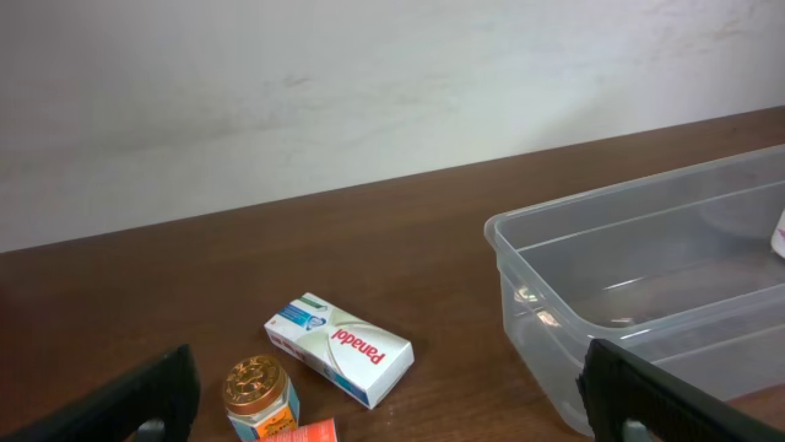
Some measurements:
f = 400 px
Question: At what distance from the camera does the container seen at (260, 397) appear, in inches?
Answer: 9.4 in

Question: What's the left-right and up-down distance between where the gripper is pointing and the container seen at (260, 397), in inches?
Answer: 3.1 in to the left, 5.0 in down

